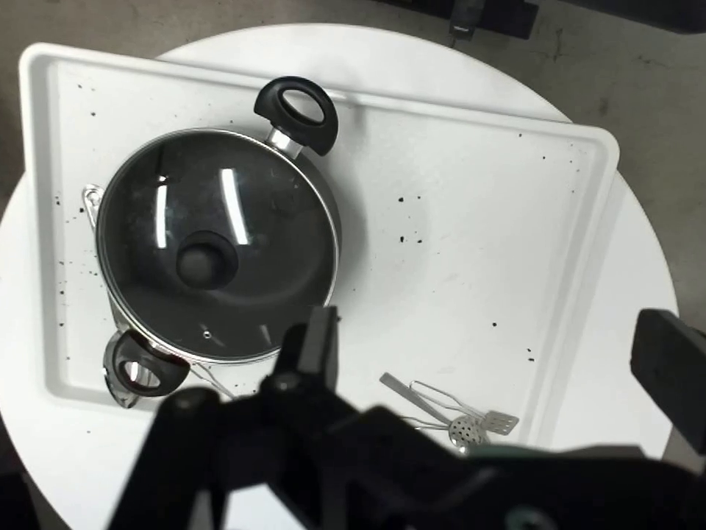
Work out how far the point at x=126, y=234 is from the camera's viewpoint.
around 58.6 centimeters
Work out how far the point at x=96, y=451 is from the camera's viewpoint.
around 78.5 centimeters
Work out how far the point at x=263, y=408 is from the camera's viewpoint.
around 11.3 centimeters
